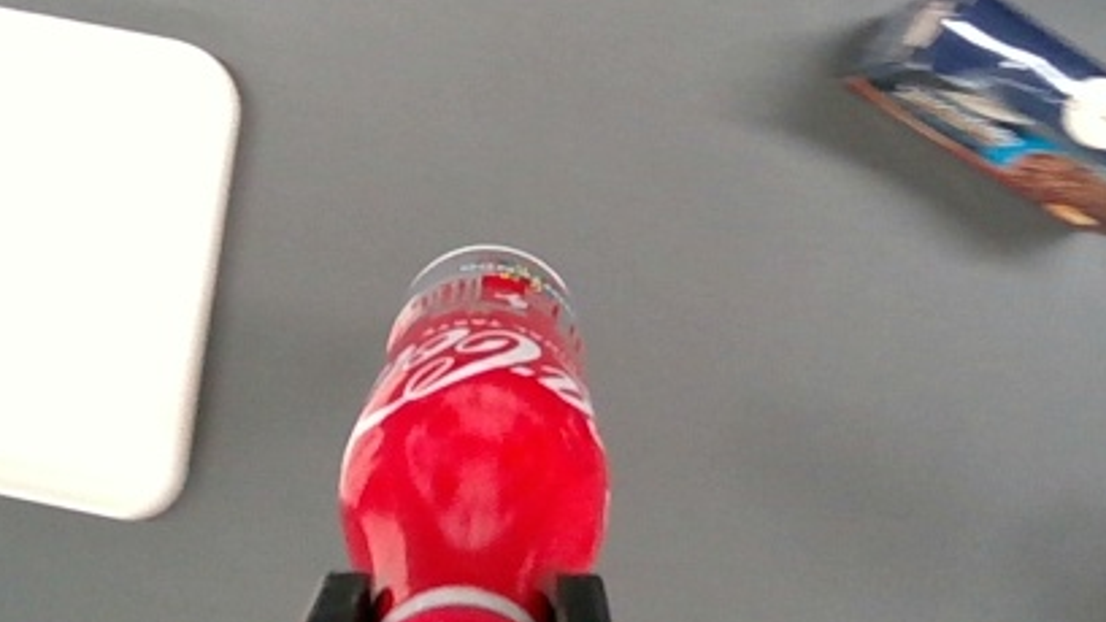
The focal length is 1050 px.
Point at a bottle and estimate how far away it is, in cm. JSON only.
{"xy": [477, 496], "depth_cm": 16.8}
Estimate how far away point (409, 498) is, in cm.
17.0
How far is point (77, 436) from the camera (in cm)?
58.5
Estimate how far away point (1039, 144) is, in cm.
46.0
